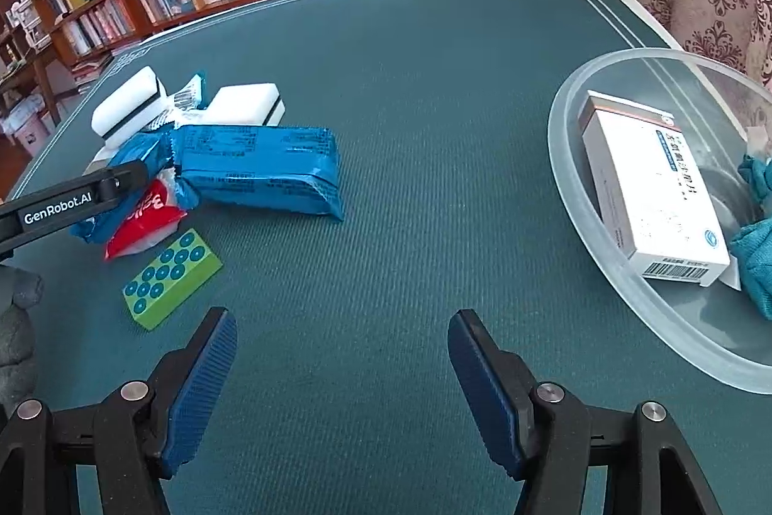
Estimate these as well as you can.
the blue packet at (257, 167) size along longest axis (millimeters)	89
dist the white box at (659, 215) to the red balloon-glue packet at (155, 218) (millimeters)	268
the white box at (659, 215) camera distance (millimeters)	122
